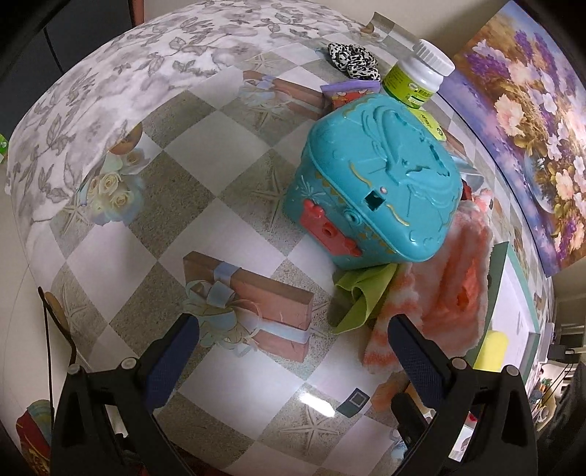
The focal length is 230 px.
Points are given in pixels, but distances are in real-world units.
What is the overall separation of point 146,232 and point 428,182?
173mm

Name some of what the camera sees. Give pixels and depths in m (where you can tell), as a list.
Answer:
- floral painting (531,128)
- patterned tablecloth (183,165): 0.149 m
- white-capped green jar (418,75)
- leopard scrunchie (352,60)
- teal plastic case (377,183): 0.080 m
- lime green cloth (363,297): 0.130 m

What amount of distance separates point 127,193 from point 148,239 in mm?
44

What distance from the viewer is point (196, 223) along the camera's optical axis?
14.4 centimetres

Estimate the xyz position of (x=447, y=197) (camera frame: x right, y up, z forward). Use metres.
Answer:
(0.076, 0.027, 0.089)

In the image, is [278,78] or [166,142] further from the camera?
[278,78]

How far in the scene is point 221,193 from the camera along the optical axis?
152 mm

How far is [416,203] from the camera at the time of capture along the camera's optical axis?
8.3 cm

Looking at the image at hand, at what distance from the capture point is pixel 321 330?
0.151 metres

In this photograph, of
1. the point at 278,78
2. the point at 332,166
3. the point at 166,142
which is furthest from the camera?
the point at 278,78

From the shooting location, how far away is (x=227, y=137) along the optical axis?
0.529ft

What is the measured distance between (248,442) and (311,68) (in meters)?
0.377

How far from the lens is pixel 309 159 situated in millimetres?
88

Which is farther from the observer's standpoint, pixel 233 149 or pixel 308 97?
pixel 308 97

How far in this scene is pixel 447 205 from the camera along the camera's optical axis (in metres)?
0.089

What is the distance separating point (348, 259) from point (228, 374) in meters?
0.110

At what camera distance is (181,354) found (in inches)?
3.23

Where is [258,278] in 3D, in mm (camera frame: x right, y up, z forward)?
(-22, -18, 148)
